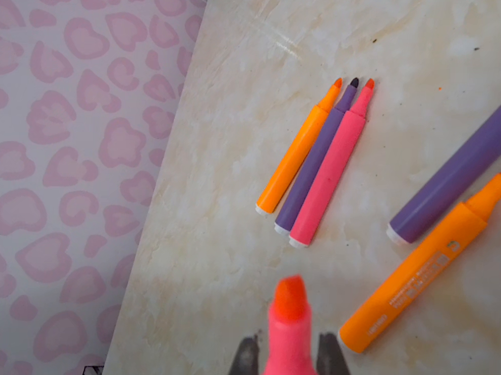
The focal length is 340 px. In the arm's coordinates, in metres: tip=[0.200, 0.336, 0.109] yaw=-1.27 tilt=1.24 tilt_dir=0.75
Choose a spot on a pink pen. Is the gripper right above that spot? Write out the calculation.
Pink pen: pixel (354, 121)
Going straight down, the gripper lands at: (281, 357)
Gap right in the picture ≈ -0.031 m (as if seen from straight overhead; perspective puts the point's pixel right of the landing spot)
Gap up in the picture ≈ 0.139 m
Picture right, in the arm's axes = (cos(yaw), sin(yaw)) = (cos(-1.27), sin(-1.27)) = (0.296, -0.955)
Picture up, in the arm's axes = (-sin(yaw), cos(yaw)) = (0.955, 0.296)
Move = gap right * picture right + gap up * picture up = -0.031 * (0.296, -0.955) + 0.139 * (0.955, 0.296) = (0.124, 0.071) m
Goal = tip + move = (0.200, 0.336) + (0.124, 0.071) = (0.324, 0.407) m
Length of the move = sqrt(0.124^2 + 0.071^2) = 0.143 m
Lined up (within 0.02 m)? 0.143 >= 0.02, so no
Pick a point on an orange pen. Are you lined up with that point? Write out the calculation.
Orange pen: pixel (289, 165)
Going straight down, the gripper lands at: (281, 357)
Gap right in the picture ≈ -0.100 m (as if seen from straight overhead; perspective puts the point's pixel right of the landing spot)
Gap up in the picture ≈ 0.138 m
Picture right, in the arm's axes = (cos(yaw), sin(yaw)) = (cos(-1.27), sin(-1.27)) = (0.296, -0.955)
Picture up, in the arm's axes = (-sin(yaw), cos(yaw)) = (0.955, 0.296)
Move = gap right * picture right + gap up * picture up = -0.100 * (0.296, -0.955) + 0.138 * (0.955, 0.296) = (0.102, 0.136) m
Goal = tip + move = (0.200, 0.336) + (0.102, 0.136) = (0.302, 0.472) m
Length of the move = sqrt(0.102^2 + 0.136^2) = 0.170 m
Lined up (within 0.02 m)? 0.170 >= 0.02, so no
